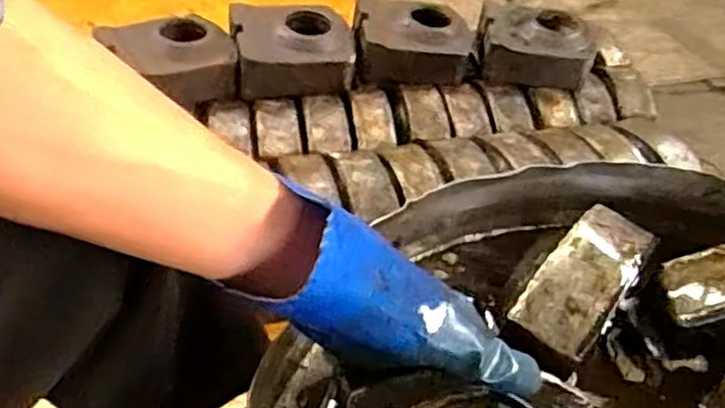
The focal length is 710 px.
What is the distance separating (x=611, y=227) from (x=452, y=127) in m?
0.569

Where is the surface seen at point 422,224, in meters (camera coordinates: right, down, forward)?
(0.050, 0.017, 0.590)

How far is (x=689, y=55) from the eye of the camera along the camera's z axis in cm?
173.7

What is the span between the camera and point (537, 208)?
0.643 meters

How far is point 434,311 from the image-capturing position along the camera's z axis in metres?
0.419

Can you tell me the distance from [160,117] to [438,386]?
0.243m

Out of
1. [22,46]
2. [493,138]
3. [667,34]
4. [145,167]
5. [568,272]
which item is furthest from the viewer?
[667,34]

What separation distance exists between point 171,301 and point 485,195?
10.69 inches

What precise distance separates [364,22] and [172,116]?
865mm

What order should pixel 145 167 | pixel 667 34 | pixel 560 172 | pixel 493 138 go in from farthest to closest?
pixel 667 34 → pixel 493 138 → pixel 560 172 → pixel 145 167

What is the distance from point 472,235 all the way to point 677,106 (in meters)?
1.174

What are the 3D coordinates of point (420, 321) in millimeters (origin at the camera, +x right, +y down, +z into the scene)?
(34, 69, 414)

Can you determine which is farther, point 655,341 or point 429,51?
point 429,51

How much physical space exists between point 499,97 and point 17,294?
3.021 feet

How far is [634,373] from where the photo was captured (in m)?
0.543

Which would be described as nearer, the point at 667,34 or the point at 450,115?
the point at 450,115

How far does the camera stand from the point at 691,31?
1797mm

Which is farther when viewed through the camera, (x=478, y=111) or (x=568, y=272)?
(x=478, y=111)

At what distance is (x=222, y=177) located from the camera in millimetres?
372

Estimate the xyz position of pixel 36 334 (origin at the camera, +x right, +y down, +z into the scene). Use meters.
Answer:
(-0.178, 0.071, 0.392)

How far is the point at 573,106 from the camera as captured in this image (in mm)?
1175

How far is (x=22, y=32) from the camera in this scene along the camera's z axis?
31.3 cm

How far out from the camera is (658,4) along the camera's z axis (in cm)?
188.2
